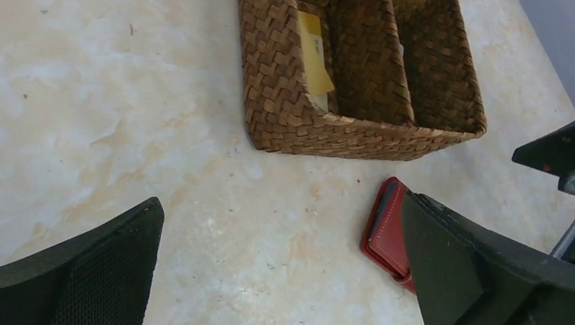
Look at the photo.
**Question:** Distance of the point at <189, 293> from camera < 30 centimetres?
**Answer:** Yes.

**Question:** From the camera's viewpoint, is the point at <308, 177> closer in than the point at <79, 287>?
**Answer:** No.

**Question:** what is distance of the point at <330, 309> to the camera
I need it in cm.
**Answer:** 31.0 centimetres.

